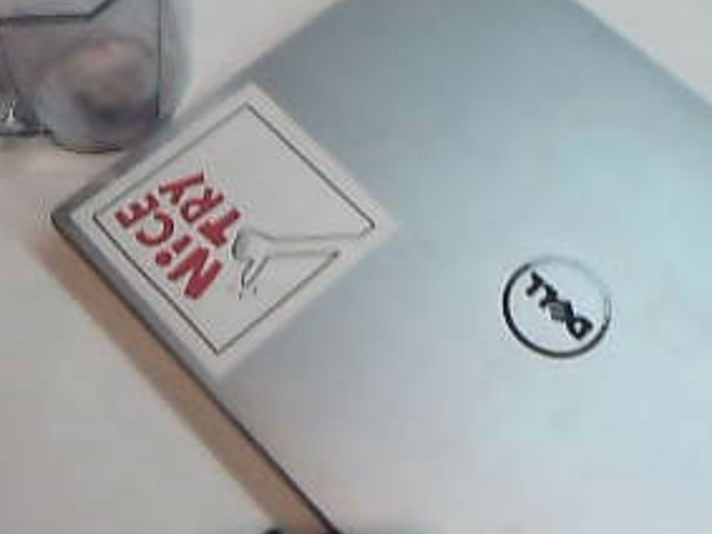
If this photo were rotated 90 degrees counterclockwise, would the silver laptop be above or below the cup? Return JSON.
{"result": "above"}

Which horizontal direction in the camera image points from the cup toward the silver laptop: right or left? Return JSON.
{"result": "right"}

